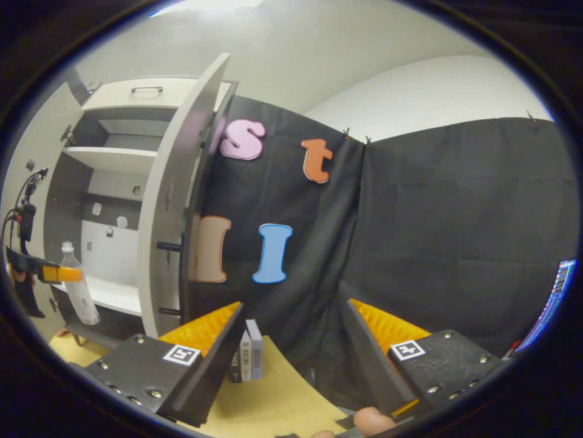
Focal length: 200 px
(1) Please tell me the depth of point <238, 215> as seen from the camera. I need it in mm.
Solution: 781
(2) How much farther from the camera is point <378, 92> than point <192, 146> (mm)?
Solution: 778
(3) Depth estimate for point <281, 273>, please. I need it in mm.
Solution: 844
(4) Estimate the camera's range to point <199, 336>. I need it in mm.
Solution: 84
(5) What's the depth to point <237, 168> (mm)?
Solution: 780
